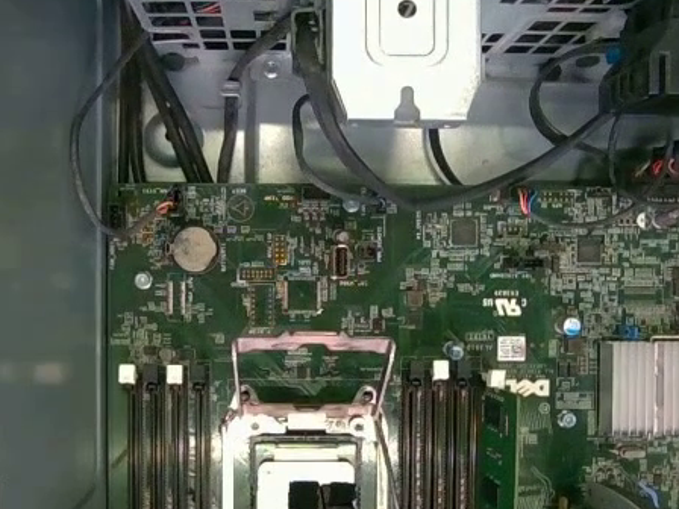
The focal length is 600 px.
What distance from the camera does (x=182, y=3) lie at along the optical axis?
0.228 metres

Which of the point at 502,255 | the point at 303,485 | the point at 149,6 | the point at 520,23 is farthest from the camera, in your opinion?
the point at 502,255

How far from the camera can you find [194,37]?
0.856 feet

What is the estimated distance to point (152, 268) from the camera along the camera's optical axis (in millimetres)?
266

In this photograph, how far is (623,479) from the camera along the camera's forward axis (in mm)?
286

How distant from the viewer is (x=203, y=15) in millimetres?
240

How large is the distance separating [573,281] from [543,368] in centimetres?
4.3

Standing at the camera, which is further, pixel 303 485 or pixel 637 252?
pixel 637 252

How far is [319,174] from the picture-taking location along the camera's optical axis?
0.283 m

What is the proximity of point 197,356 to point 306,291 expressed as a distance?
0.058 metres

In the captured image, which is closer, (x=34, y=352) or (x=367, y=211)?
(x=34, y=352)

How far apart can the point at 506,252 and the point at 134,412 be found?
7.27 inches

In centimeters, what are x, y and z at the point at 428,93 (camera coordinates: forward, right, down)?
(19.8, 2.8, -5.2)

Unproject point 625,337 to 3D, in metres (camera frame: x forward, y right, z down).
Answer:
(0.284, 0.130, 0.038)

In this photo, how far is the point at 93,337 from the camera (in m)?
0.251

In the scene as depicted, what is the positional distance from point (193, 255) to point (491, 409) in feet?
0.480

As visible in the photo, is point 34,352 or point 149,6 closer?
point 34,352

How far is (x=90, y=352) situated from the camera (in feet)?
0.808

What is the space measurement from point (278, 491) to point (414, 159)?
16.5cm

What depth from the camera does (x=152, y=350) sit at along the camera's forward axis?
0.870ft

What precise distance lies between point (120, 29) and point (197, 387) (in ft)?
0.544

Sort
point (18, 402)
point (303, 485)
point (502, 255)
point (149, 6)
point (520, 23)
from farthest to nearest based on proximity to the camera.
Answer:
point (502, 255) → point (520, 23) → point (149, 6) → point (18, 402) → point (303, 485)

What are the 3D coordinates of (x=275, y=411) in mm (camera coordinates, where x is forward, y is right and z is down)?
(262, -29, 69)
